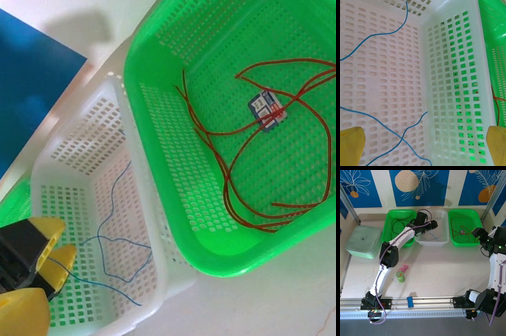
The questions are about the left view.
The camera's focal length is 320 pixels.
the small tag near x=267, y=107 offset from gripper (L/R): 89mm right.
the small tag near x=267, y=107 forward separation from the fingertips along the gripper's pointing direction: 332mm.
